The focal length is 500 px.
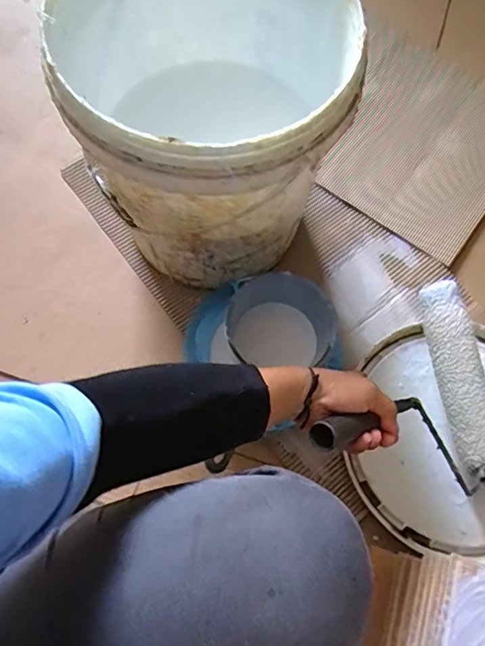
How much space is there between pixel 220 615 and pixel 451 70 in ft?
3.135

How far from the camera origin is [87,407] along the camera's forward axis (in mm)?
311

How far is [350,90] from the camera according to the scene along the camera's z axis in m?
0.448

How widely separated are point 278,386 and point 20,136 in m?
0.677

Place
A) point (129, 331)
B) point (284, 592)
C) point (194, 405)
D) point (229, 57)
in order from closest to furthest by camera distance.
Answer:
point (284, 592)
point (194, 405)
point (229, 57)
point (129, 331)

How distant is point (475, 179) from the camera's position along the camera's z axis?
811 millimetres

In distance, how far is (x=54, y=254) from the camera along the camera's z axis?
2.523 feet

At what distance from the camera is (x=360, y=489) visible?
665mm

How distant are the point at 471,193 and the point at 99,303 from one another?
613 millimetres

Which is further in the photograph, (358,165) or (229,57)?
(358,165)

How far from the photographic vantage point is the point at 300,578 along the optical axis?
10.66 inches

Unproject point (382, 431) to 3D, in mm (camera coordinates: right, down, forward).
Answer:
(135, 104, 486)

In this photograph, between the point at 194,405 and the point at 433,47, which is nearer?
the point at 194,405

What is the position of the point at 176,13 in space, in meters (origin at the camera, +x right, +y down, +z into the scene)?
(-0.080, -0.378, 0.596)

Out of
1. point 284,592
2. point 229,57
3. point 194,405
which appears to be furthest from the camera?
point 229,57

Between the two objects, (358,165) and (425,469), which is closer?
(425,469)

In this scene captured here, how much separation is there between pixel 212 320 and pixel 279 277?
12.0 centimetres

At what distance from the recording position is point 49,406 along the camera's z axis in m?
0.294

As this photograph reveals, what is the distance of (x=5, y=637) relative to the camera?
1.104 ft

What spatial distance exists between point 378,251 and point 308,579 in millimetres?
590

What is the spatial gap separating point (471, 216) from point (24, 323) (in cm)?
70.6

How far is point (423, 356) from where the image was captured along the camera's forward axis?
71.6 cm

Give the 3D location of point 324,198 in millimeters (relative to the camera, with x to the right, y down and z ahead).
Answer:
(130, -198, 785)
